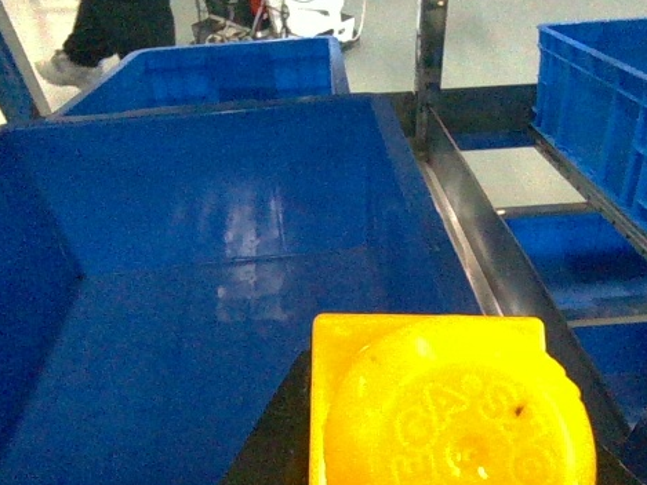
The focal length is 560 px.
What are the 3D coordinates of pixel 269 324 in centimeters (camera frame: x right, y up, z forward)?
(-4.9, -7.5, 51.5)

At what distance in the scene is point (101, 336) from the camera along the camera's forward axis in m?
0.523

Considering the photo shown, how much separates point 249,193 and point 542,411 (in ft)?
1.662

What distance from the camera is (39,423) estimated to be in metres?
0.448

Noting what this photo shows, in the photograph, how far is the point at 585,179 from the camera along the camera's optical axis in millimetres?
778

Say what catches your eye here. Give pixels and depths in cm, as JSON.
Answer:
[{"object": "yellow block", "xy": [449, 436], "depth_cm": 6.1}]

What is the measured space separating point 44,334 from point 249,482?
509 millimetres

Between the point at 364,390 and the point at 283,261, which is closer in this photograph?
the point at 364,390

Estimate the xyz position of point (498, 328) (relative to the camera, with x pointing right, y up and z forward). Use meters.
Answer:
(0.022, -0.011, 0.070)

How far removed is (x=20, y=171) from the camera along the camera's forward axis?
0.518 m

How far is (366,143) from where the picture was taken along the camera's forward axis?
1.722 ft

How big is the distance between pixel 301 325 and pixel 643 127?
1.406 ft

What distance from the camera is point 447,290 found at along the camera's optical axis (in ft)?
0.929

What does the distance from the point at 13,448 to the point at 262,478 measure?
17.66 inches

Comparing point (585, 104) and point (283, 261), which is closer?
point (283, 261)

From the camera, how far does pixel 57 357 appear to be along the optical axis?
0.506 m

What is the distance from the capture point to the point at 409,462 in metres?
0.060

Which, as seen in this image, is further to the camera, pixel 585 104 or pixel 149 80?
pixel 149 80
